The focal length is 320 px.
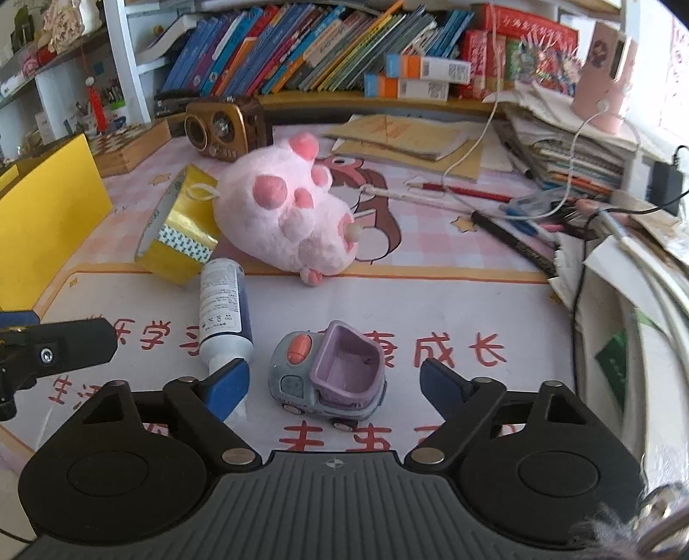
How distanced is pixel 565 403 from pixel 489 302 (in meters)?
0.161

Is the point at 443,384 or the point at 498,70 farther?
the point at 498,70

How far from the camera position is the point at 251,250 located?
212mm

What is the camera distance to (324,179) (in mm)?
212

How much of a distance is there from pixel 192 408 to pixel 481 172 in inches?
15.72

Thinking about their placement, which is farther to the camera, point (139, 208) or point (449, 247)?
point (139, 208)

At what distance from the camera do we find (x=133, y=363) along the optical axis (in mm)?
197

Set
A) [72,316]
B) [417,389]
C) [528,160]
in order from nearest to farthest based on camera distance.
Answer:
[417,389]
[72,316]
[528,160]

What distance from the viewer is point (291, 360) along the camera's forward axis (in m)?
0.152

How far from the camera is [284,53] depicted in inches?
19.05

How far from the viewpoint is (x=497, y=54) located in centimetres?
44.6

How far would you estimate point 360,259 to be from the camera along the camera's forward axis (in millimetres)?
259

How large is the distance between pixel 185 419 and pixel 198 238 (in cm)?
16.6

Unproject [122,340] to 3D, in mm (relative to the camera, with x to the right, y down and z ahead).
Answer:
(-166, 42, 212)

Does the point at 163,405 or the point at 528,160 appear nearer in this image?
the point at 163,405

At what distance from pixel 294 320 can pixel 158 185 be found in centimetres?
32.1

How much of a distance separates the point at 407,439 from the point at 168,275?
0.198 m

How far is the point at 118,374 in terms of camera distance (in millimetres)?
190

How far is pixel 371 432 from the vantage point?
0.163m

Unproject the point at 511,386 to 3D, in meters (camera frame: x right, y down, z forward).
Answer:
(0.111, 0.062, 0.172)

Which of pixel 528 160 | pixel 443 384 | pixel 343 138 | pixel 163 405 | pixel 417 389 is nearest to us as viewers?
pixel 163 405

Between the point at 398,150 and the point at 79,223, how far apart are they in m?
0.425

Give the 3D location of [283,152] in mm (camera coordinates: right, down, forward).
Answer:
(-33, -89, 200)
